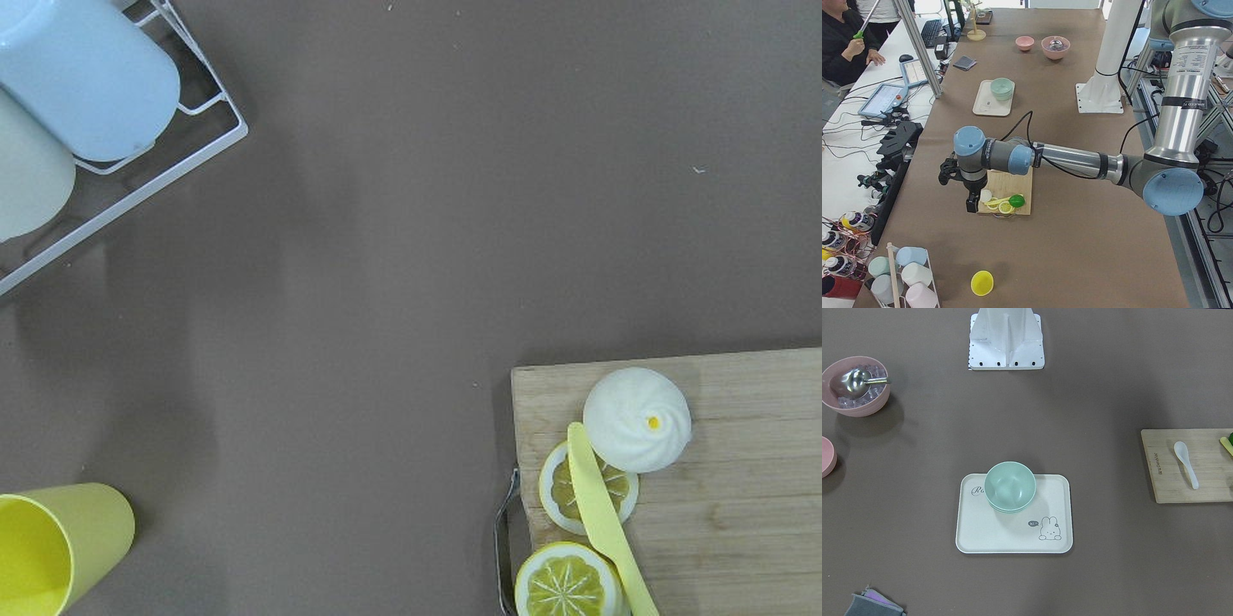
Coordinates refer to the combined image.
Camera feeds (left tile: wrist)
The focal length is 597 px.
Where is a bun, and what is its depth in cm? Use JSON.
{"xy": [638, 419], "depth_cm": 32.3}
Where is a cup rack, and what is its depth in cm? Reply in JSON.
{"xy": [167, 175], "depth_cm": 40.5}
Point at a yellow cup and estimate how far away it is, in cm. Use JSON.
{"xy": [52, 550], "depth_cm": 37.5}
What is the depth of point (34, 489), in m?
0.397
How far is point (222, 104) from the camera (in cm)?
40.9
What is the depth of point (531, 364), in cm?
38.2
